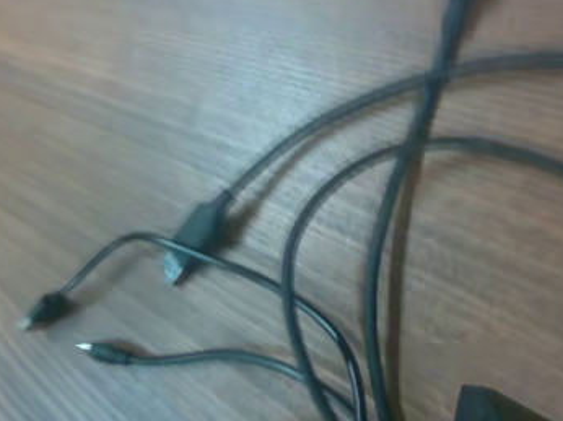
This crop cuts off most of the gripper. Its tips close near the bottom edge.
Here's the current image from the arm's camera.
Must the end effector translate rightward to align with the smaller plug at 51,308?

No.

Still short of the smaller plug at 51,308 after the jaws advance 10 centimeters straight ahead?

Yes.

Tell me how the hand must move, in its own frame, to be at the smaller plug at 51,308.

Left by 8.0 centimeters, down by 7.7 centimeters and forward by 14.5 centimeters.

